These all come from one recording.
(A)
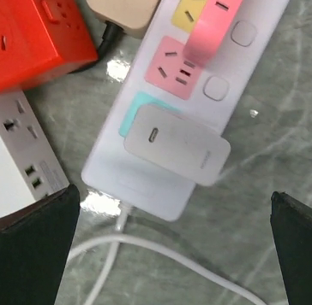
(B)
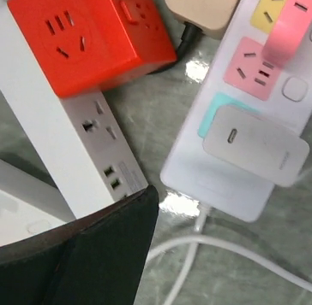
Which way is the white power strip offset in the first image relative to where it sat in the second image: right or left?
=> left
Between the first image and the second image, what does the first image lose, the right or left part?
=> left
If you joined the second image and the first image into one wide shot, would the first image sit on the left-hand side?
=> no
